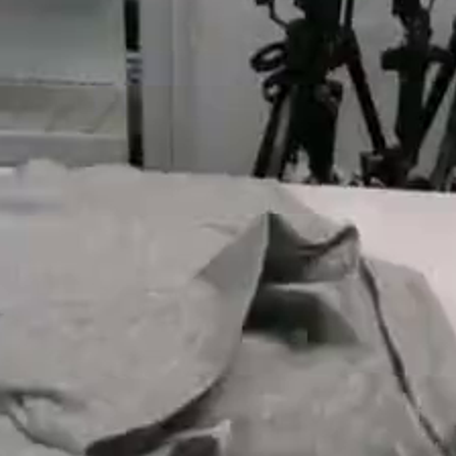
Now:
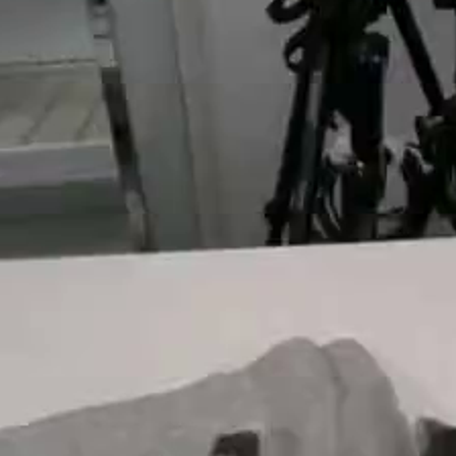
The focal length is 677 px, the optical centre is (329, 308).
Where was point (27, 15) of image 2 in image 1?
[52, 102]
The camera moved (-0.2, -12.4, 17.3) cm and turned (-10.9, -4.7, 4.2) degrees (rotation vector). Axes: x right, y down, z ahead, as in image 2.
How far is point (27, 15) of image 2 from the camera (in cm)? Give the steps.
Same point in image 1: (52, 102)
Lens distortion: small
Corrected for the turn = (52, 102) rotated by (10.9, 4.7, -4.2) degrees = (77, -19)
Shift in x = 77 - 27 = 50 px
Pixels from centre = 77 - 329 = -252 px
Depth = (focal length × move right - pixels from centre × move ahead) / shift = (677 × (-0.2) - (-252) × 17.3) / 50 = (-135.4 - (-4359.6)) / 50 = 4224.2 / 50 = 84.5 cm
